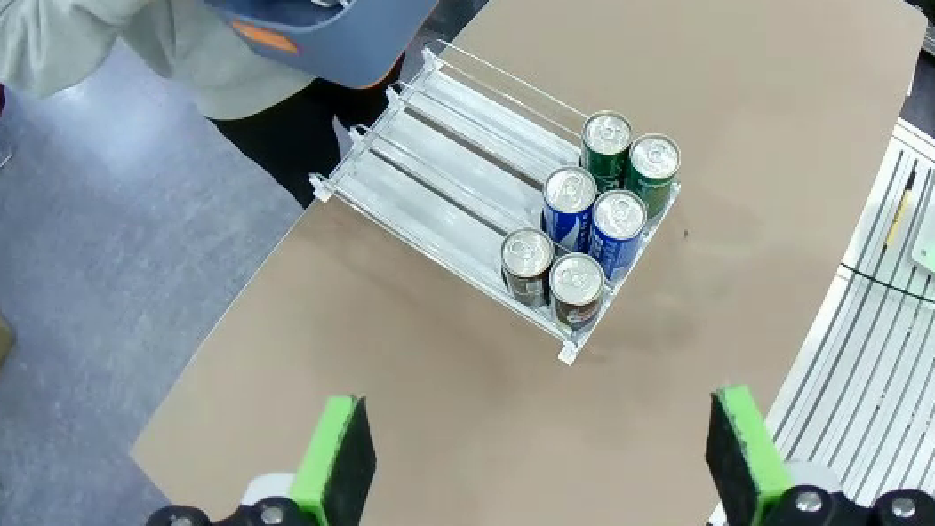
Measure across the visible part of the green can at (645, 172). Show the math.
Real size ≈ 4.6 cm
Endpoints: (628, 167), (672, 181)
Size in the image = √((672 - 628)² + (181 - 167)²) = 46 px
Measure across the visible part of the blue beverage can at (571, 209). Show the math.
Real size ≈ 4.4 cm
Endpoints: (544, 209), (591, 209)
Size in the image = 591 - 544 = 47 px
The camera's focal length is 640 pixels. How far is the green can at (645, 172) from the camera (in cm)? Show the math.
Distance from the camera = focal length × real size / size in the image = 640 × 4.6 / 46 = 64.0 cm
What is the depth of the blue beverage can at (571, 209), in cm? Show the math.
Distance from the camera = focal length × real size / size in the image = 640 × 4.4 / 47 = 59.9 cm
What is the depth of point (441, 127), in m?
0.808
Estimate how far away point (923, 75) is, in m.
1.924
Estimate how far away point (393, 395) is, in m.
0.674
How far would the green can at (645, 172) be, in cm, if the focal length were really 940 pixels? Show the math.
Distance from the camera = focal length × real size / size in the image = 940 × 4.6 / 46 = 94.0 cm
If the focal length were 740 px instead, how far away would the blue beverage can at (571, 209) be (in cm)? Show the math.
Distance from the camera = focal length × real size / size in the image = 740 × 4.4 / 47 = 69.3 cm
